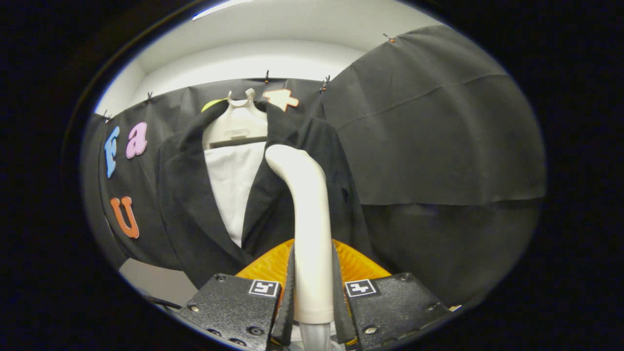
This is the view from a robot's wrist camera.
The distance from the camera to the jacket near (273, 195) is 22.4 cm.
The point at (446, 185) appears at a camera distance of 31.8 cm.
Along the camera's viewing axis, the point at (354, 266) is 8.9 cm out.
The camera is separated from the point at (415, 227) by 42.9 cm.
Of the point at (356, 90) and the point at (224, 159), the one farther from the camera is the point at (356, 90).
